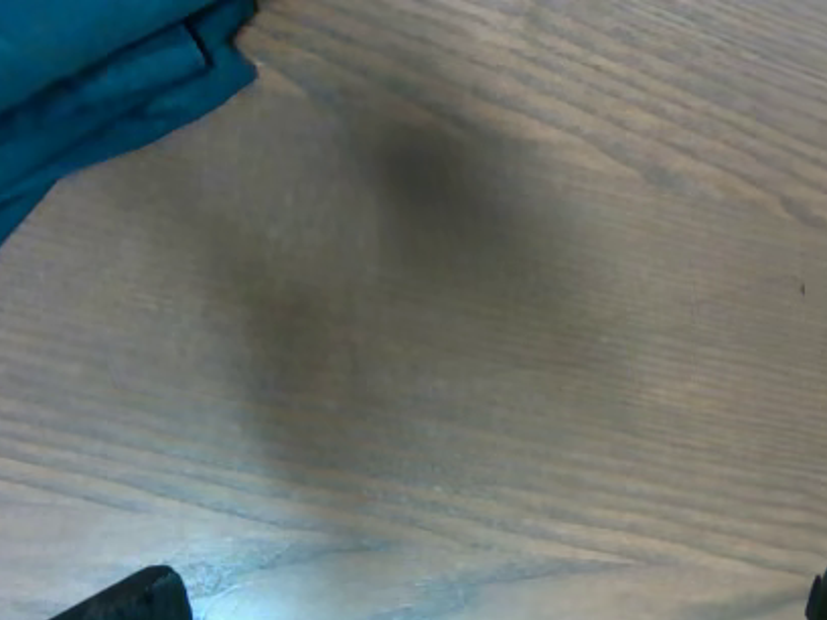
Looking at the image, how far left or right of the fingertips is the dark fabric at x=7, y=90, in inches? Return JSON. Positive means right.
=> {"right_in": -6.1}
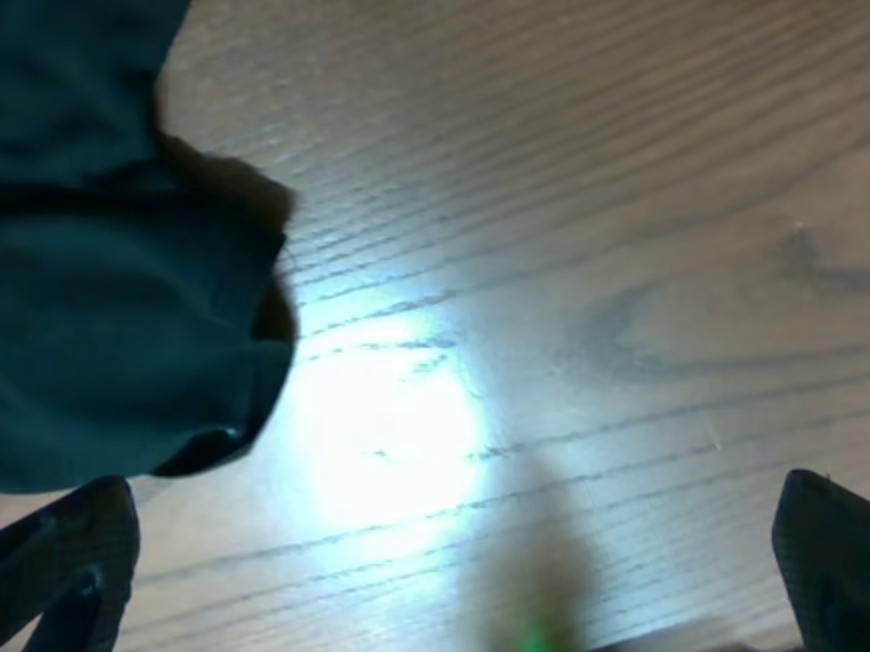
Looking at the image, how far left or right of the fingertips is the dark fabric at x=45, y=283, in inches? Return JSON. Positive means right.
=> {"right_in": -5.3}
